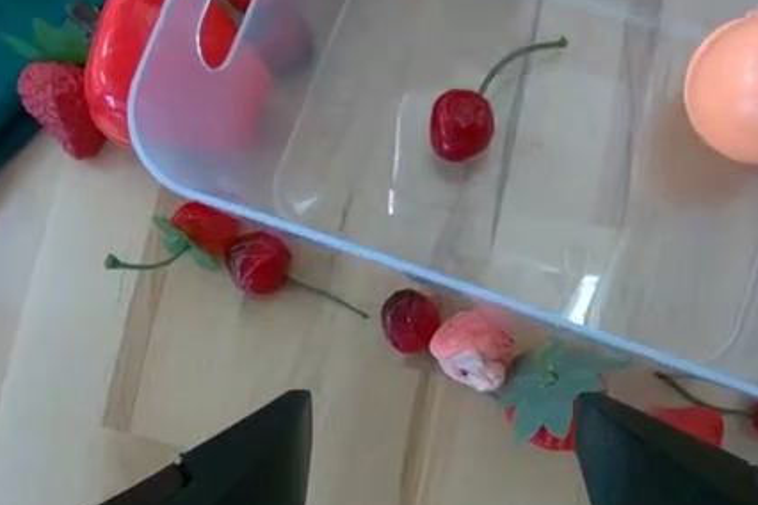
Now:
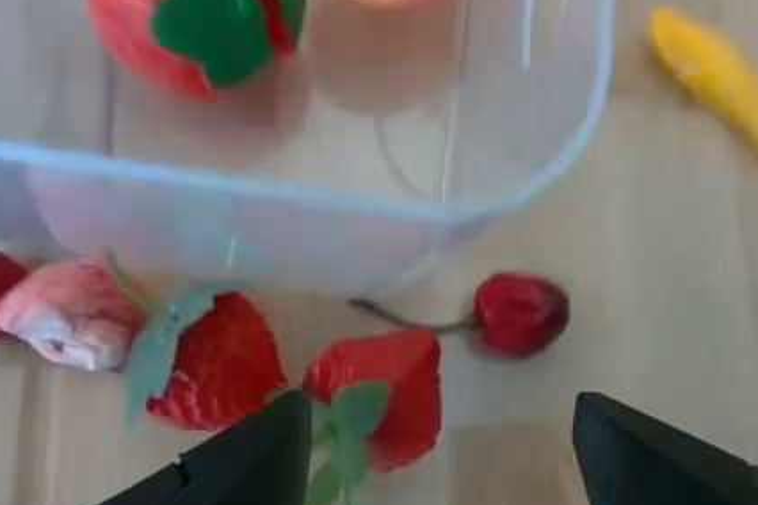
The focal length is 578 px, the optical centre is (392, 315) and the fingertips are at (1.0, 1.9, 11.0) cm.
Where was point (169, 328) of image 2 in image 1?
[552, 383]
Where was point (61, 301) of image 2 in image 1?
[483, 349]
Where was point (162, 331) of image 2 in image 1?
[544, 382]
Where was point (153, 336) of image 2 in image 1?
[535, 384]
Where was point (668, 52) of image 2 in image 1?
out of view
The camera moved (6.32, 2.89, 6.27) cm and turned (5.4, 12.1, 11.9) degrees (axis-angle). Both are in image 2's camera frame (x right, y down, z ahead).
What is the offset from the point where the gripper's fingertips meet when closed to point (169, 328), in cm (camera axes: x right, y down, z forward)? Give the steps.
In image 1: (552, 383)
Lens distortion: small
Corrected for the turn = (552, 383) rotated by (-5.4, -12.1, -11.9) degrees = (444, 414)
Parallax in x = 444 - 169 = 275 px
Pixels from centre = 444 - 392 = 52 px
Depth = (focal length * move right - pixels from centre * move ahead) / parallax = (578 * 6.32 - 52 * 6.27) / 275 = (3652.96 - 326.04) / 275 = 3326.92 / 275 = 12.1 cm
Right of the camera = (x - centre x) * depth / focal length = (169 - 392) * 12.1 / 578 = -4.7 cm
Down from the camera = (y - centre y) * depth / focal length = (328 - 315) * 12.1 / 578 = 0.3 cm
From the fingertips = (right, down, depth) - fingertips = (-4.7, 0.3, 12.1) - (1.0, 1.9, 11.0) = (-5.7, -1.6, 1.1) cm
Between the fingers? no
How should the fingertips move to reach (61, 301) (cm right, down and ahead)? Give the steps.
In image 1: (483, 349)
Lens distortion: small
Corrected for the turn = (483, 349) rotated by (-5.4, -12.1, -11.9) degrees = (372, 396)
Parallax in x = 372 - 61 = 311 px
Pixels from centre = 372 - 392 = -20 px
Depth = (focal length * move right - pixels from centre * move ahead) / parallax = (578 * 6.32 - (-20) * 6.27) / 311 = (3652.96 - (-125.4)) / 311 = 3778.36 / 311 = 12.1 cm
Right of the camera = (x - centre x) * depth / focal length = (61 - 392) * 12.1 / 578 = -6.9 cm
Down from the camera = (y - centre y) * depth / focal length = (301 - 315) * 12.1 / 578 = -0.3 cm
From the fingertips = (right, down, depth) - fingertips = (-6.9, -0.3, 12.1) - (1.0, 1.9, 11.0) = (-7.9, -2.2, 1.1) cm
Between the fingers? no
